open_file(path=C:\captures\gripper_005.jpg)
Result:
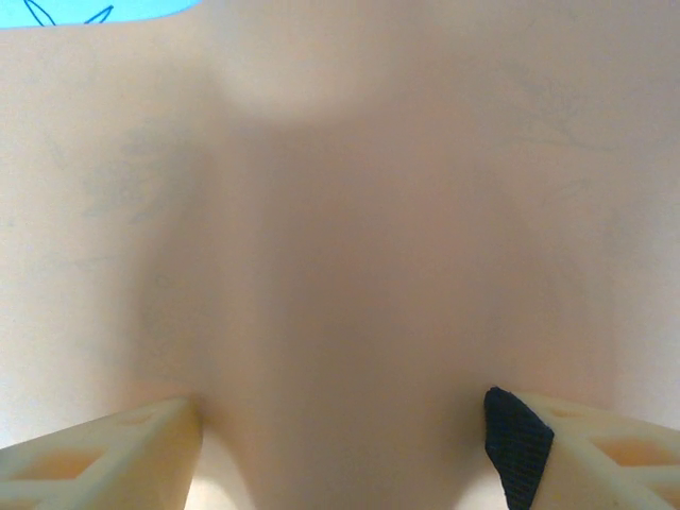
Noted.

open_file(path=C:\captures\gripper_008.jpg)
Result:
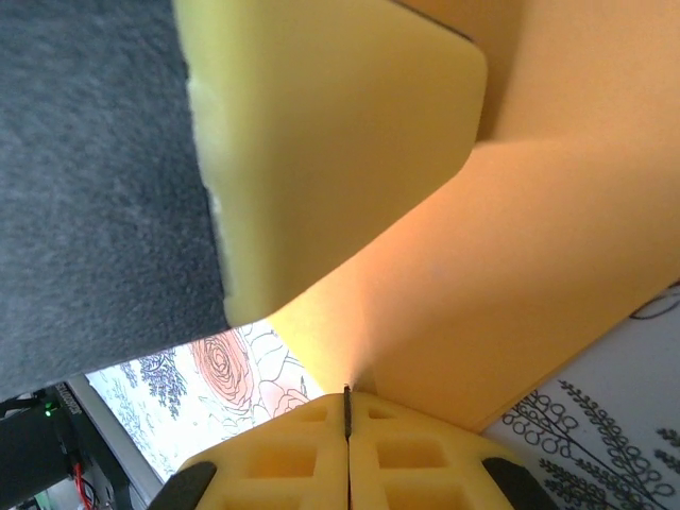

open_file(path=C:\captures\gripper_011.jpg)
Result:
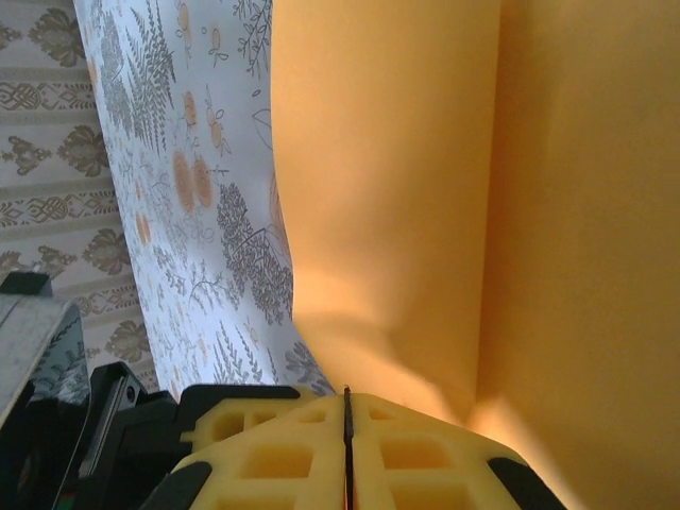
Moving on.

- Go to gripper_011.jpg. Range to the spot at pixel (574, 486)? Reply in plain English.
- It's roughly 81 mm from the lens.
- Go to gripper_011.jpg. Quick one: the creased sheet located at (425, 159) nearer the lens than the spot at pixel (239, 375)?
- Yes.
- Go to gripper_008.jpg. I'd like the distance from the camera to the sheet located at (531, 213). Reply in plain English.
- It's roughly 58 mm from the lens.
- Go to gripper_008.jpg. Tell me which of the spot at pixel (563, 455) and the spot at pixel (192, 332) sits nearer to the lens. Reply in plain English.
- The spot at pixel (192, 332) is closest.
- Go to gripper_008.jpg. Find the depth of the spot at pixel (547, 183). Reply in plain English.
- About 55 mm.
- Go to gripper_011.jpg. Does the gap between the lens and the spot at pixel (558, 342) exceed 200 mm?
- No.
